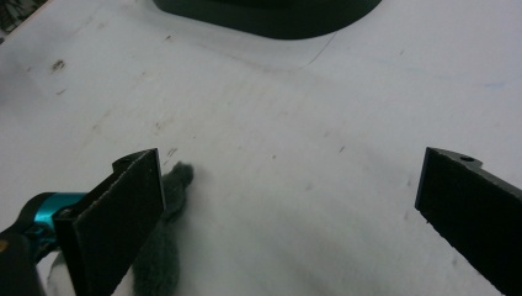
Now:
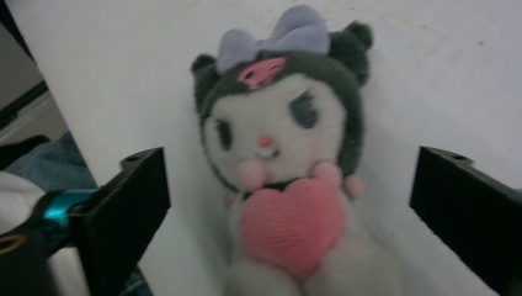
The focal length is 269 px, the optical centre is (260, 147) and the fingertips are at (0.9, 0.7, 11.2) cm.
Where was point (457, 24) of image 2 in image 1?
[260, 142]
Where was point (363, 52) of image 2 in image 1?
[182, 190]
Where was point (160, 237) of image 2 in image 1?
out of view
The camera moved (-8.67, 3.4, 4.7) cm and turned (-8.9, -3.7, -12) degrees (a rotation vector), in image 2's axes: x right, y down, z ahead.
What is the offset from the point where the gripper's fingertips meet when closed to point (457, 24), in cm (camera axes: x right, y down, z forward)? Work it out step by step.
In image 1: (260, 142)
Lens distortion: small
Corrected for the turn = (260, 142) rotated by (8.9, 3.7, 12) degrees = (283, 102)
Shift in x = 283 − 457 = -174 px
Pixels from centre = 283 − 260 = 23 px
Depth = (focal length × move right − pixels from centre × move ahead) / shift = (269 × (-8.67) − 23 × 4.7) / (-174) = (-2332.23 − 108.1) / (-174) = -2440.33 / (-174) = 14.0 cm
Right of the camera ≈ 10.4 cm
Down from the camera ≈ -6.5 cm
Offset = (right, down, depth) − fingertips = (10.4, -6.5, 14.0) − (0.9, 0.7, 11.2) = (9.5, -7.2, 2.8) cm
Between the fingers? no
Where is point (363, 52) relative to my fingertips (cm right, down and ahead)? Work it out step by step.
In image 1: (182, 190)
Lens distortion: small
Corrected for the turn = (182, 190) rotated by (8.9, 3.7, 12) degrees = (198, 133)
Shift in x = 198 − 363 = -165 px
Pixels from centre = 198 − 260 = -62 px
Depth = (focal length × move right − pixels from centre × move ahead) / shift = (269 × (-8.67) − (-62) × 4.7) / (-165) = (-2332.23 − (-291.4)) / (-165) = -2040.83 / (-165) = 12.4 cm
Right of the camera = (x − centre x) × depth / focal length = (363 − 260) × 12.4 / 269 = 4.7 cm
Down from the camera = (y − centre y) × depth / focal length = (52 − 147) × 12.4 / 269 = -4.4 cm
Offset = (right, down, depth) − fingertips = (4.7, -4.4, 12.4) − (0.9, 0.7, 11.2) = (3.8, -5.1, 1.2) cm
Between the fingers? no
